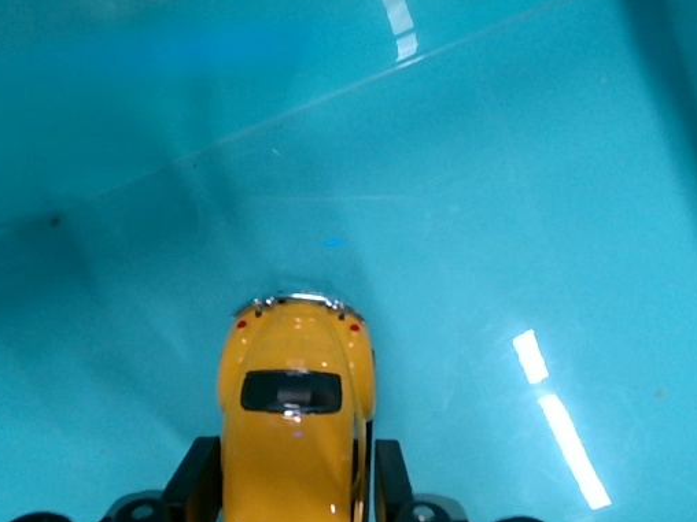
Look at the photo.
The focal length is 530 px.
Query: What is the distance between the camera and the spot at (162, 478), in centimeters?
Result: 17.2 cm.
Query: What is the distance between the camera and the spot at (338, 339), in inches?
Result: 5.7 in.
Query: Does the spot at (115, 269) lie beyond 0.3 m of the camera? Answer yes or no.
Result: No.
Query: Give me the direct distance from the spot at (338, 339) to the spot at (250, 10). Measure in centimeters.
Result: 8.3 cm.
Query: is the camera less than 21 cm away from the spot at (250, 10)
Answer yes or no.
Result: Yes.
